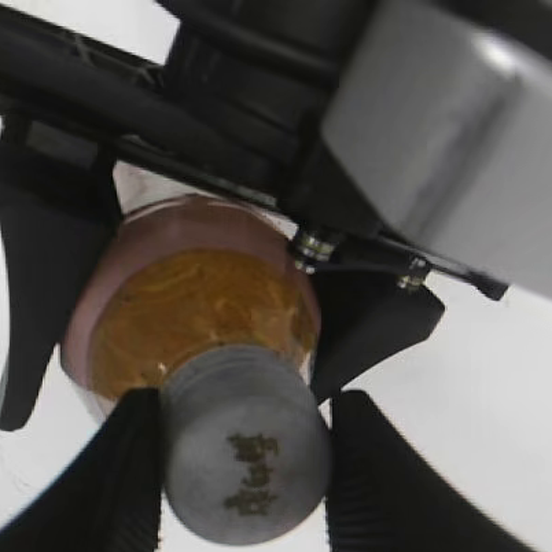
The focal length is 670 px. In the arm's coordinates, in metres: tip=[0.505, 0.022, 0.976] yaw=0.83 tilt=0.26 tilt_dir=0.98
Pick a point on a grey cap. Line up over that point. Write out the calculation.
Grey cap: at (246, 431)
Spot straight below the gripper: (248, 445)
Error right in the image: about -0.004 m
Error up in the image: about 0.012 m
Image right, in the arm's axes = (cos(yaw), sin(yaw)) = (cos(0.83), sin(0.83)) = (0.675, 0.738)
Image up, in the arm's axes = (-sin(yaw), cos(yaw)) = (-0.738, 0.675)
Move = error right * image right + error up * image up = -0.004 * (0.675, 0.738) + 0.012 * (-0.738, 0.675) = (-0.012, 0.005) m
Target = tip + move = (0.505, 0.022) + (-0.012, 0.005) = (0.493, 0.027) m
Distance to move = sqrt((-0.012)^2 + 0.005^2) = 0.013 m
Lined up before moving (within 0.02 m)? 0.013 < 0.02, so yes
